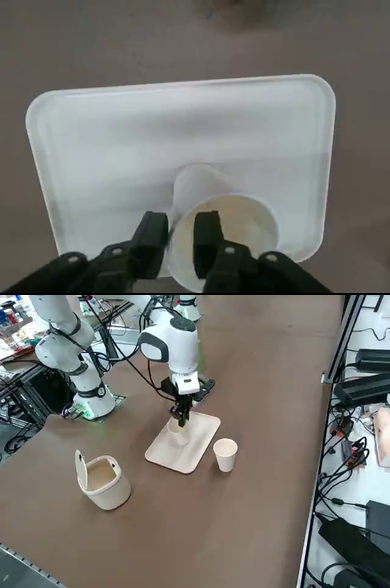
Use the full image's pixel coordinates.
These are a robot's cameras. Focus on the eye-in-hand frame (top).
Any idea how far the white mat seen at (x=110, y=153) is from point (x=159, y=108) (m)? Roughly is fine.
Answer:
0.07
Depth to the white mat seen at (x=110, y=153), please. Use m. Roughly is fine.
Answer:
0.24
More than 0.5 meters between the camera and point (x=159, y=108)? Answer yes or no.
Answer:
no
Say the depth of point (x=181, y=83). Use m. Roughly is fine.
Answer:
0.23
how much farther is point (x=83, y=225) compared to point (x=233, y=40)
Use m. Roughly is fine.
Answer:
0.04
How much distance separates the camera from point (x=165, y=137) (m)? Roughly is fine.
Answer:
0.24
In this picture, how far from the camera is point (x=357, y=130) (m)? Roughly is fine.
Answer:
0.26
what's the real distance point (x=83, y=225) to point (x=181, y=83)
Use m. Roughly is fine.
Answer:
0.19
